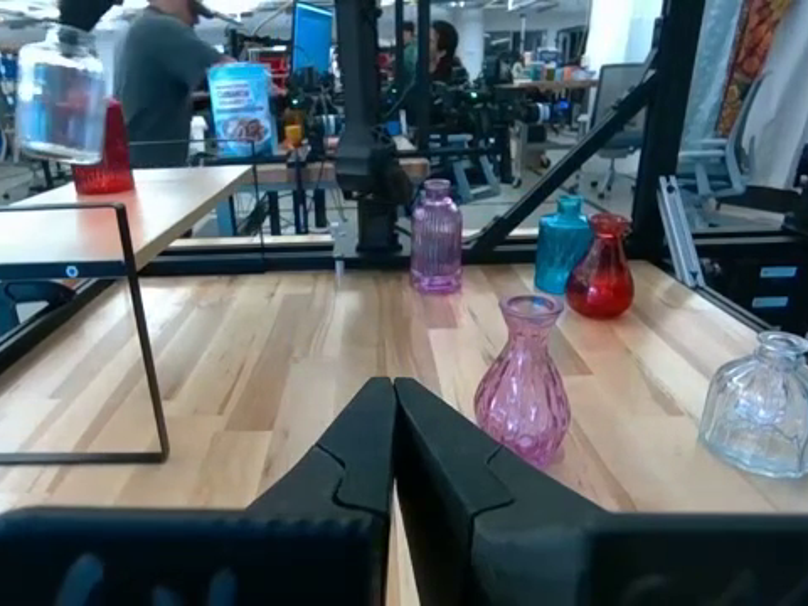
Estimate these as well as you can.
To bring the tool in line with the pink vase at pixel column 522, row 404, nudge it right.
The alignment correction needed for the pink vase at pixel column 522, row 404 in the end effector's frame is 9.8 cm right and 11.8 cm down.
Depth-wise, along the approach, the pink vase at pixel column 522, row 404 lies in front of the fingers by 20.3 cm.
